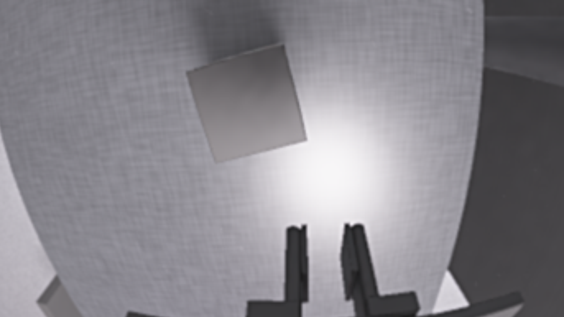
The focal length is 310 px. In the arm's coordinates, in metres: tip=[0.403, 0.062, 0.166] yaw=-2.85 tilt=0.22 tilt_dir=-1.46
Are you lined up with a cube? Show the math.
Cube: pixel (247, 104)
Spot straight below the gripper: (302, 131)
Offset right in the image ≈ -0.038 m
Offset up in the image ≈ 0.040 m
Image right, in the arm's axes = (cos(yaw), sin(yaw)) = (cos(-2.85), sin(-2.85)) = (-0.958, -0.287)
Image up, in the arm's axes = (-sin(yaw), cos(yaw)) = (0.287, -0.958)
Move = offset right * image right + offset up * image up = -0.038 * (-0.958, -0.287) + 0.040 * (0.287, -0.958) = (0.048, -0.027) m
Goal = tip + move = (0.403, 0.062) + (0.048, -0.027) = (0.451, 0.035) m
Length of the move = sqrt(0.048^2 + (-0.027)^2) = 0.055 m
Lined up (within 0.02 m)? 0.055 >= 0.02, so no
